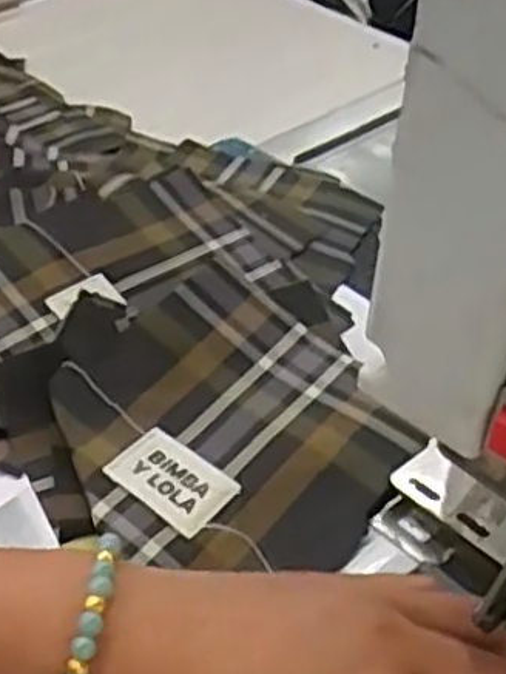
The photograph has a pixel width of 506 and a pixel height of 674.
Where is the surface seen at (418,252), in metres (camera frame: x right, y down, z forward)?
(0.043, -0.022, 0.258)

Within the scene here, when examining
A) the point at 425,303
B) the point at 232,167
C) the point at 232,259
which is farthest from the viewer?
the point at 232,167

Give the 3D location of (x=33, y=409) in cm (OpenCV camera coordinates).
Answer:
(-9.8, 3.2, 42.7)

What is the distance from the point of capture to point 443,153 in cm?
24.2

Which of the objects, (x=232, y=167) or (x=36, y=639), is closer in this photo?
(x=36, y=639)

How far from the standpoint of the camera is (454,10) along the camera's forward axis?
8.94 inches

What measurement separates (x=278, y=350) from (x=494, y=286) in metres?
0.23

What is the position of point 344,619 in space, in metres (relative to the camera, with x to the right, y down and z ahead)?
(0.029, 0.089, 0.301)

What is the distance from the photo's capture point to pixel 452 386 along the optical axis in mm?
264

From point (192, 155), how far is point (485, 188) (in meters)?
0.42

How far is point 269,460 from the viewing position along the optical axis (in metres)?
0.42

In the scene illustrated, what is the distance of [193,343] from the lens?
18.08 inches

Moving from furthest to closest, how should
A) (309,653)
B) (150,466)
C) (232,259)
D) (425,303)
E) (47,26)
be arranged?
1. (47,26)
2. (232,259)
3. (150,466)
4. (309,653)
5. (425,303)

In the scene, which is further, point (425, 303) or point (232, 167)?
point (232, 167)

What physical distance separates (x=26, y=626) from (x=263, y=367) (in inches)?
8.16

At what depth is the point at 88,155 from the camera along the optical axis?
0.65m

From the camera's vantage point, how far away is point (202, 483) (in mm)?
405

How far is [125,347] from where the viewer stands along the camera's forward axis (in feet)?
1.47

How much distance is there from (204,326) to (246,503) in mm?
100

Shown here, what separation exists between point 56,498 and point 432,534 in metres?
0.16

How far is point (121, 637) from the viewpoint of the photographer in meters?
0.29

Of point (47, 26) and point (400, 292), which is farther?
point (47, 26)

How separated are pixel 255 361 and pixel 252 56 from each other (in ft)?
1.45
